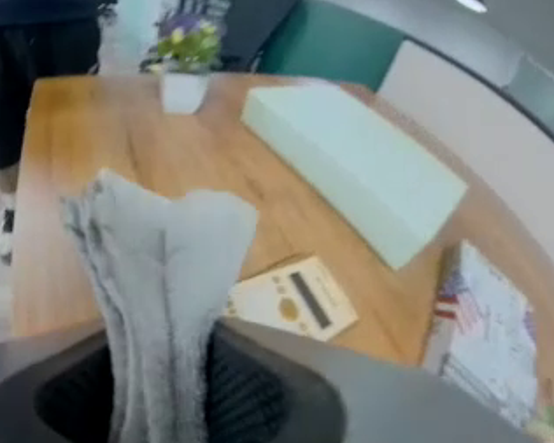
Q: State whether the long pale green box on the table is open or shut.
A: Shut
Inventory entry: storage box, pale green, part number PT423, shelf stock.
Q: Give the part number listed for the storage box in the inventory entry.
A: The part number listed for the storage box is PT423.
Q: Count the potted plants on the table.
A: There is one potted plant on the table.
Q: From the camera's point of view, is the spot seen at (297,298) or the cloth seen at (146,331) farther away? Reply in plain English.
A: The spot seen at (297,298) is further.
Q: For the log: distance between the surface at (181,139) and the surface at (340,125) (metres)? Reply in plain English.
A: Somewhere around 0.249 metres.
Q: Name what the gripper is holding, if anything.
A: A grey cloth
